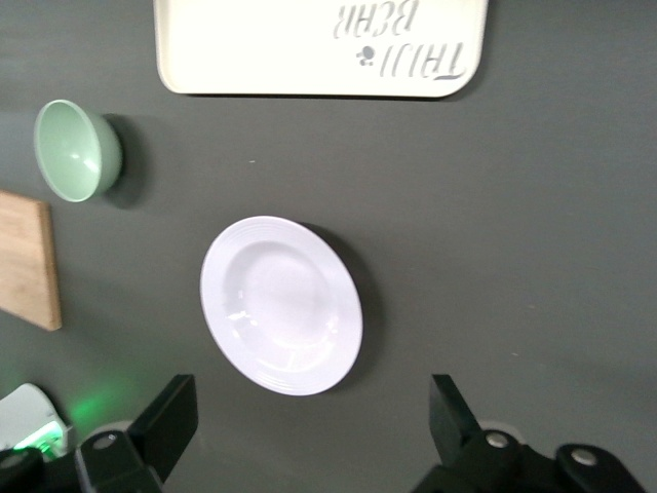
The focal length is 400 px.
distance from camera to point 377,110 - 39.5 centimeters
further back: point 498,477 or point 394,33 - Point 394,33
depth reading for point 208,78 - 46.6 centimeters
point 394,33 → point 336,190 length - 16.2 centimeters
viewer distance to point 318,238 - 40.8 centimeters
